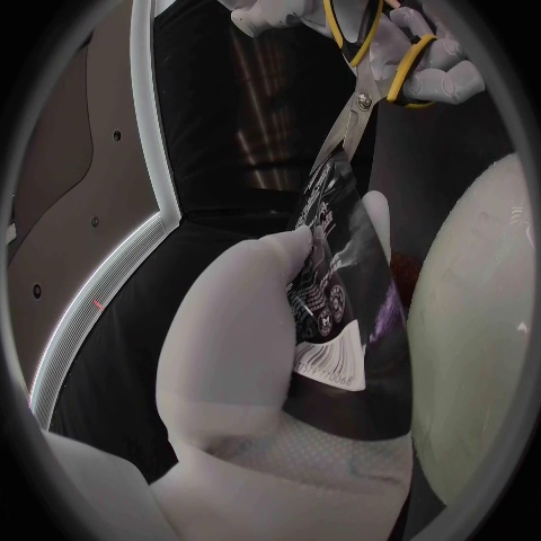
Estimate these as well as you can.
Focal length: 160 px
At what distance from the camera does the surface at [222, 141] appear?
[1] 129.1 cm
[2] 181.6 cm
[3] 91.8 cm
[3] 91.8 cm
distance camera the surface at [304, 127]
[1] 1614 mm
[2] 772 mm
[2] 772 mm
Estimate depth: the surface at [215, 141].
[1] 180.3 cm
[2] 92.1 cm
[2] 92.1 cm
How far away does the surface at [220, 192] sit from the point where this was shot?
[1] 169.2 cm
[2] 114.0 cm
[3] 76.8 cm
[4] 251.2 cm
[2] 114.0 cm
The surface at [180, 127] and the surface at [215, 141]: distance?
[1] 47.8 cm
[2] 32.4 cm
[2] 32.4 cm
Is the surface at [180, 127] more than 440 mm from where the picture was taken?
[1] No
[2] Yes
[2] Yes
